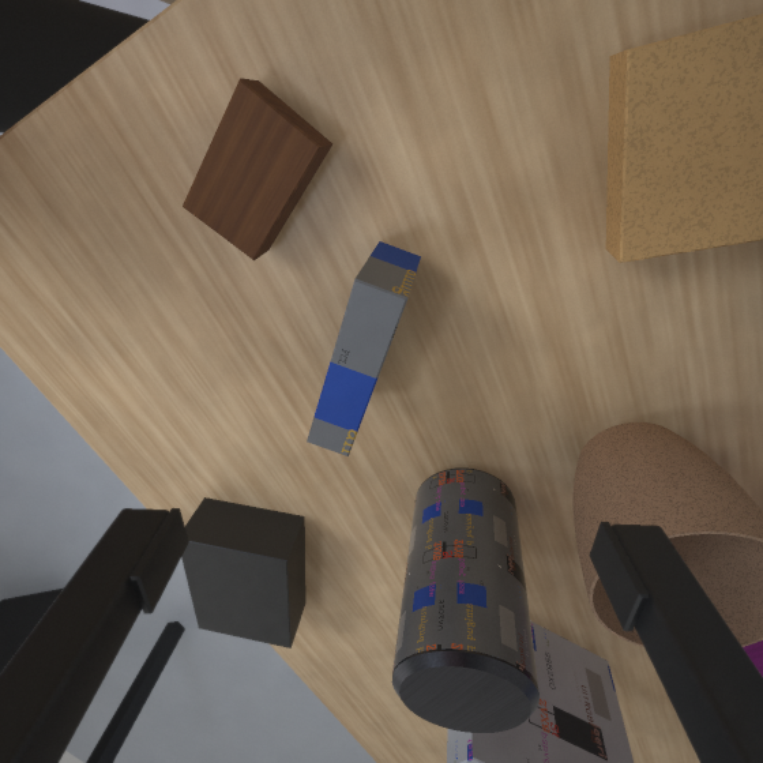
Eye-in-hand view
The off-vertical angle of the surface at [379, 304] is 90°.
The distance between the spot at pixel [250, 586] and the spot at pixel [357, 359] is 226 millimetres.
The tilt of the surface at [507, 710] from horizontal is 0°.
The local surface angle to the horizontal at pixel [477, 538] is 90°.
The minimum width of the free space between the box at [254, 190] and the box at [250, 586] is 198 millimetres.
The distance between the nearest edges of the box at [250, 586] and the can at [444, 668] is 88 millimetres.
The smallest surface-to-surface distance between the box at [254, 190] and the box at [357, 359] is 43 millimetres.
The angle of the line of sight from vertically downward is 32°.
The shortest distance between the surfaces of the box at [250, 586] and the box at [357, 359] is 126 millimetres.
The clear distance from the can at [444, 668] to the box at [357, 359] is 70 millimetres.
